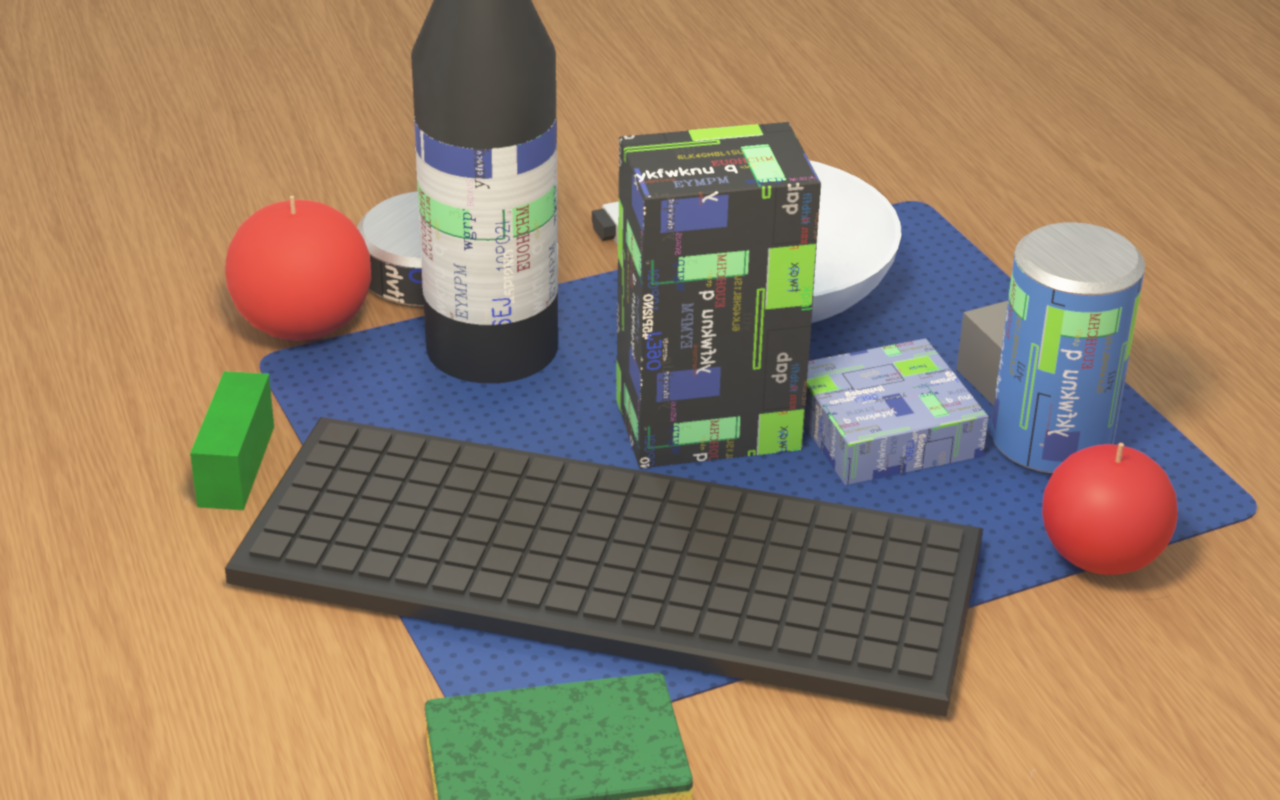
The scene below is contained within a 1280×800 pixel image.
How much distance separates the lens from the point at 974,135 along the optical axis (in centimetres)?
147.4

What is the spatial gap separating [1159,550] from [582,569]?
0.934 feet

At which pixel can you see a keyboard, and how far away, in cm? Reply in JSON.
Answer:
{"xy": [620, 563], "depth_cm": 107.9}

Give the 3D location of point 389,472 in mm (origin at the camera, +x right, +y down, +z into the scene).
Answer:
(-130, 38, 1135)

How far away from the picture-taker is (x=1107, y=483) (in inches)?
42.11

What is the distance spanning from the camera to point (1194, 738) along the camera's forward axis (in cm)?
101.3

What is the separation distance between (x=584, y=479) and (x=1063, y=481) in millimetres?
243

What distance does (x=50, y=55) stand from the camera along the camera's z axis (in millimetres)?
1548

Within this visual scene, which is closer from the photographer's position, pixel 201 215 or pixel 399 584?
pixel 399 584

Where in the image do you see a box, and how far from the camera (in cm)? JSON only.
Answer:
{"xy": [891, 412], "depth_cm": 116.5}

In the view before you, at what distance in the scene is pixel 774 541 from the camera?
1.094m

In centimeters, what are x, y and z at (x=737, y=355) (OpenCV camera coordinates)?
(5.1, -2.3, 113.7)

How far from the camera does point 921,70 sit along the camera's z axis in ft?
5.083

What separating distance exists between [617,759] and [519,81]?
1.194 ft

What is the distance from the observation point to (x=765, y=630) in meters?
1.040

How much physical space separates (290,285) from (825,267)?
0.326 m

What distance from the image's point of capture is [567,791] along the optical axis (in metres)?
0.946

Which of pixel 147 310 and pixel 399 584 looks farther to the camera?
pixel 147 310

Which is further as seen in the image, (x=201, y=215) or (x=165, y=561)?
(x=201, y=215)
